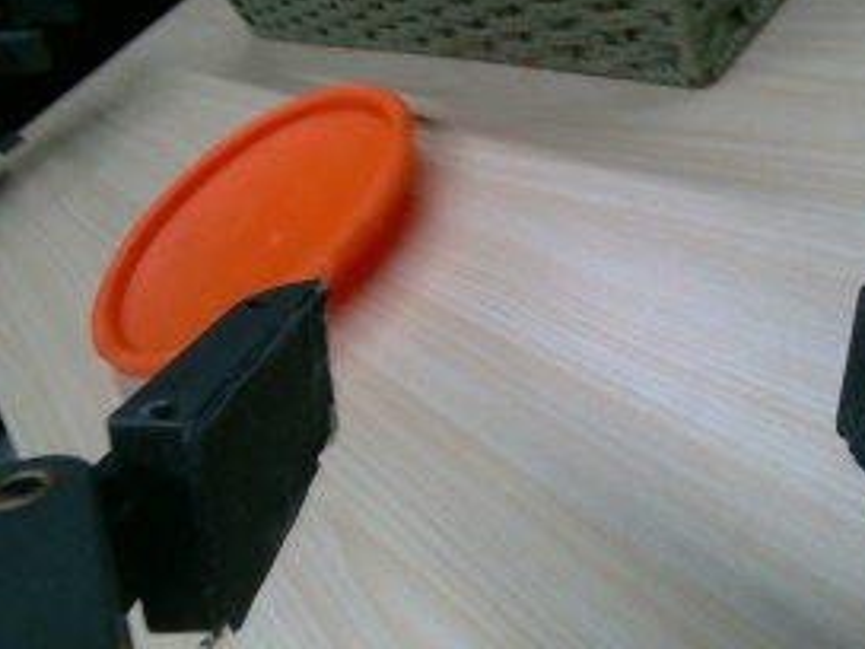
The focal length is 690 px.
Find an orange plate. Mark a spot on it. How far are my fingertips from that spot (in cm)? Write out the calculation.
Where the fingertips would meet: pixel (571, 307), depth ≈ 11.2 cm
Orange plate: pixel (268, 221), depth ≈ 29.3 cm
Ahead = object depth - fingertip depth = 29.3 - 11.2 = 18.1 cm
Right of the fingertips ≈ -11.4 cm
Down from the fingertips ≈ -2.6 cm
Straight-line distance = √(ahead² + right² + down²) = √(18.1² + (-11.4)² + (-2.6)²) = 21.5 cm
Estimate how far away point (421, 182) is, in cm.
27.2
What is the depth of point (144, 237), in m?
0.306
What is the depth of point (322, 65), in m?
0.401
